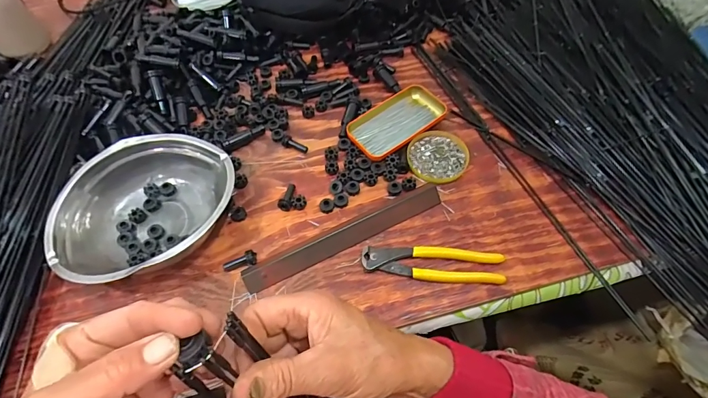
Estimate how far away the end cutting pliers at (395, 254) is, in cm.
46.1
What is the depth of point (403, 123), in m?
0.558
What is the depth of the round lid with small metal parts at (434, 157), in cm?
54.1
